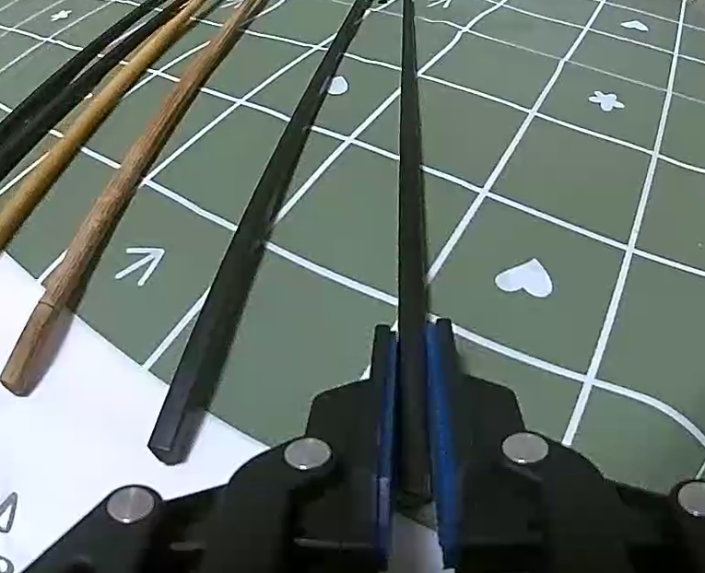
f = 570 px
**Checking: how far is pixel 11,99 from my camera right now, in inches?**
8.5

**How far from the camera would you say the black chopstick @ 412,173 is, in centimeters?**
17.3

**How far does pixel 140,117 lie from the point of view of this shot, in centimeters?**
19.9

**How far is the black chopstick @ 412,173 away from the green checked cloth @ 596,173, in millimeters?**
62

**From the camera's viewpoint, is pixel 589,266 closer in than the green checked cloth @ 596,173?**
Yes

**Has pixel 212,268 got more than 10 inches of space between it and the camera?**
No

